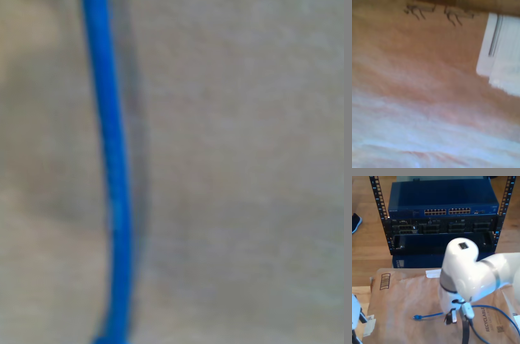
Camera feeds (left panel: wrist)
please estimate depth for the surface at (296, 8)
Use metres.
I'd estimate 0.181 metres.
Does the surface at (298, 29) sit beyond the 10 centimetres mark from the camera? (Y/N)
Y.
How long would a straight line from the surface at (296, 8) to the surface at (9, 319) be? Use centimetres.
My estimate is 19.9 centimetres.
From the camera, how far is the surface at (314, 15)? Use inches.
7.1 inches or so.
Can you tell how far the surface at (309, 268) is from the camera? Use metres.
Looks like 0.234 metres.
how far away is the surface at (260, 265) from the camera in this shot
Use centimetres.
About 23.5 centimetres.
